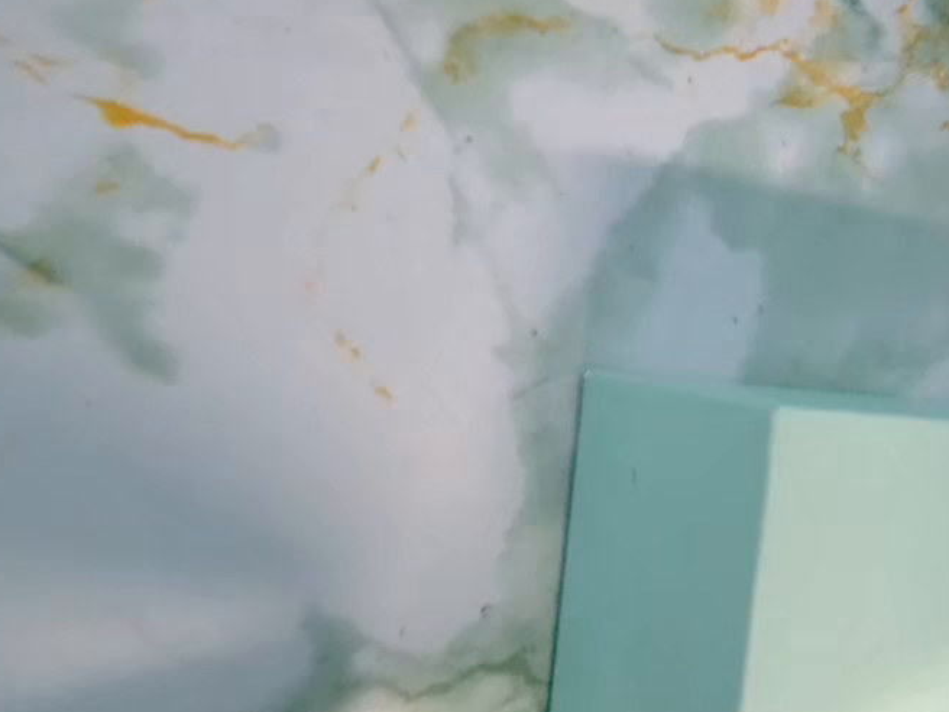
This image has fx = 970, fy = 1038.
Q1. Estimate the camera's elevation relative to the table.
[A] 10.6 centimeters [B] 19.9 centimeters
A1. A

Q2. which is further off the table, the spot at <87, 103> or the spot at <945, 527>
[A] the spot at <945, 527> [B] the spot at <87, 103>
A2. A

